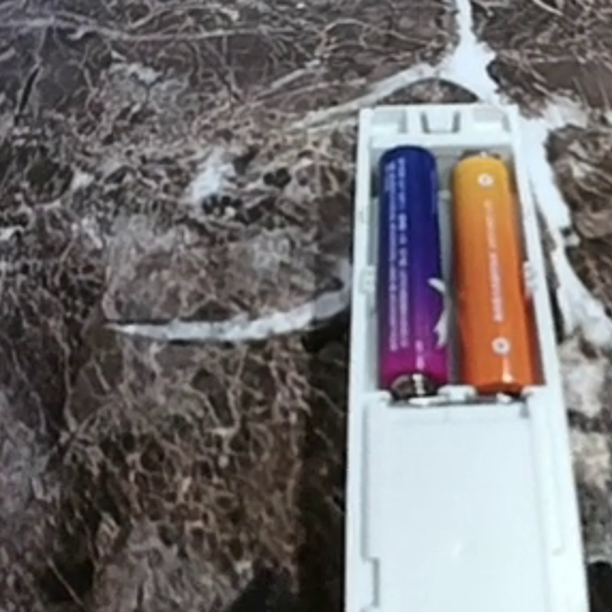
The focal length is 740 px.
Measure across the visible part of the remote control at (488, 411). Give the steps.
True span ≈ 2.9 cm
Endpoints: (349, 411), (565, 411)
Apparent span = 565 - 349 = 216 px
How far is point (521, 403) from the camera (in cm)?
9.5
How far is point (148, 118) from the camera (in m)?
0.17
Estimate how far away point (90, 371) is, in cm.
12.2
